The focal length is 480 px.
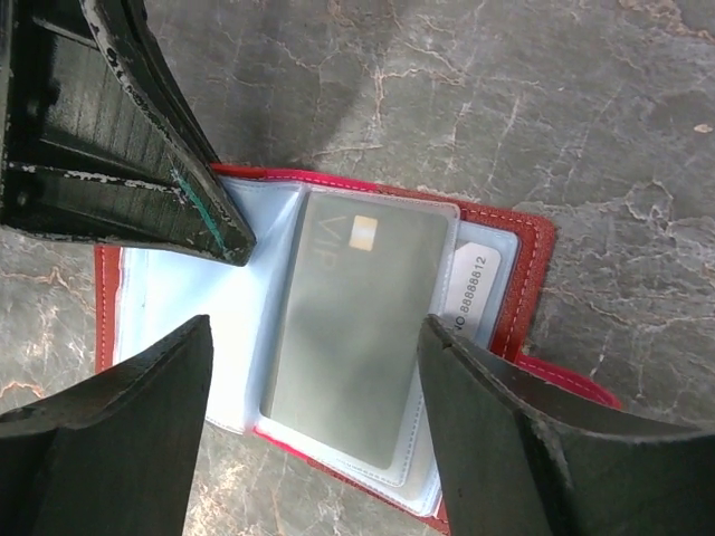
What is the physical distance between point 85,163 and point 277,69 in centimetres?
8.3

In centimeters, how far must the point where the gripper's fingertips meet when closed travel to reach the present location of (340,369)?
3.2

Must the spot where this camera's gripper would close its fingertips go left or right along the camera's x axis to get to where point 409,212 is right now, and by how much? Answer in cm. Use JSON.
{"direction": "right", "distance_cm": 3.1}

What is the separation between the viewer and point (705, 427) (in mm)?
134

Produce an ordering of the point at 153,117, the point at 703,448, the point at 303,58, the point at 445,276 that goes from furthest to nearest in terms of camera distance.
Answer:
the point at 303,58
the point at 445,276
the point at 153,117
the point at 703,448

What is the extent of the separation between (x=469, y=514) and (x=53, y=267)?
0.235 metres

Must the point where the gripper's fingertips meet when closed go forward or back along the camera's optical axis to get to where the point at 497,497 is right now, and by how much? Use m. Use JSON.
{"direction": "back", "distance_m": 0.063}

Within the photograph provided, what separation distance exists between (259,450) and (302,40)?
160 mm

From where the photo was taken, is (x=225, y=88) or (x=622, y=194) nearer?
(x=622, y=194)

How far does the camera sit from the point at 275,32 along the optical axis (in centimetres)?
18.5

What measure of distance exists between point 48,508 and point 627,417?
82 mm

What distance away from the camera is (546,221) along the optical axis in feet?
0.488

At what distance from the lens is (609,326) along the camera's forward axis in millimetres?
143

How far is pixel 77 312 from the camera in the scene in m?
0.233

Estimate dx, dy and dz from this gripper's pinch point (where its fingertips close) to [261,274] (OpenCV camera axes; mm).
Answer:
(-22, -15, 28)

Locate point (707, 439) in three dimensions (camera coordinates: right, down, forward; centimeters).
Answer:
(3.1, 1.5, 4.5)

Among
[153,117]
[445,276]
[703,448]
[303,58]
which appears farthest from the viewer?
[303,58]

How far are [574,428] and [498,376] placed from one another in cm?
3.3

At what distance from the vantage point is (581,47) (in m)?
0.145

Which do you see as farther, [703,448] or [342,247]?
[342,247]

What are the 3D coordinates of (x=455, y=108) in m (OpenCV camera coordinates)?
(0.031, -0.052, 0.159)

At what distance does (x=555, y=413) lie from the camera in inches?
3.07

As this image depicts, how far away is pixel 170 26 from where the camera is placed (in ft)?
0.677

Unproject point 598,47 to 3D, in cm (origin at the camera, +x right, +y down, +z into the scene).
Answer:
(6.9, -6.3, 14.3)

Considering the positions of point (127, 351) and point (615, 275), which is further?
point (127, 351)

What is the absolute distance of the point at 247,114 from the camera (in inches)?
7.51

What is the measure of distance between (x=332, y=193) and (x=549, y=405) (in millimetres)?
113
